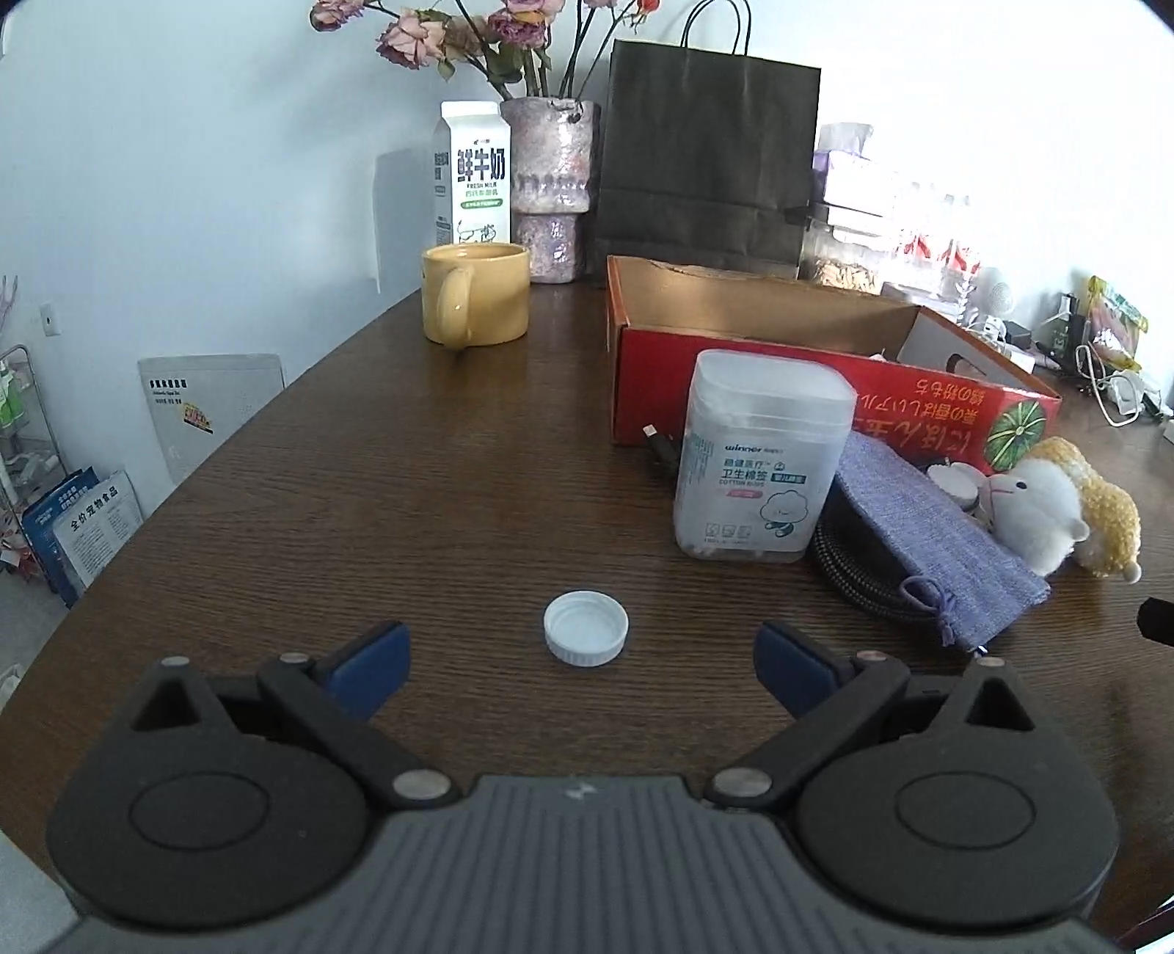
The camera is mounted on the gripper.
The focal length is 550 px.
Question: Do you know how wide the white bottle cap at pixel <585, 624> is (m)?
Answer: The white bottle cap at pixel <585, 624>: about 0.030m.

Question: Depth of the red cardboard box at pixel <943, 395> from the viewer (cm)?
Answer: Close to 28.2cm.

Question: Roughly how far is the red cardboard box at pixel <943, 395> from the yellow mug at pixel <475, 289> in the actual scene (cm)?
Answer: Somewhere around 35.1cm.

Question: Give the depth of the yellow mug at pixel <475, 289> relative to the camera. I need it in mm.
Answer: Somewhere near 412mm.

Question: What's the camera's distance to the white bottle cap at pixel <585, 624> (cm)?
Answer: I'd estimate 19.2cm.

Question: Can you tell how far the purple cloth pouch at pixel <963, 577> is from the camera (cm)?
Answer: 18.7cm.

